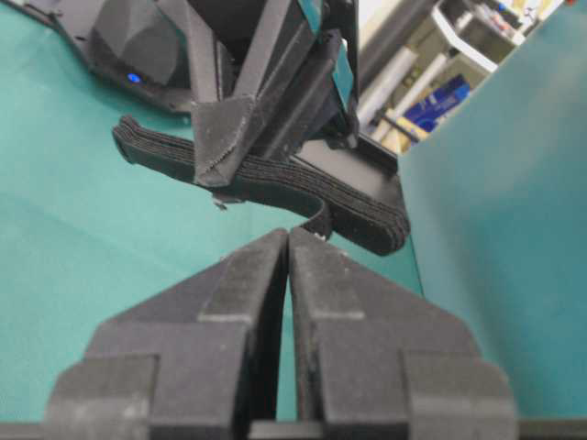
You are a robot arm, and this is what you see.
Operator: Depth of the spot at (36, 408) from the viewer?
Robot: around 33.1 centimeters
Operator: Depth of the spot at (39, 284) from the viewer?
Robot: around 39.0 centimeters
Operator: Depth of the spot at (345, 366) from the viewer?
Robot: around 7.9 centimeters
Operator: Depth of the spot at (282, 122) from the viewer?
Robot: around 22.3 centimeters
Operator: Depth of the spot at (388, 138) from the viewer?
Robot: around 265.2 centimeters
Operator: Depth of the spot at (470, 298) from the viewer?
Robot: around 60.8 centimeters
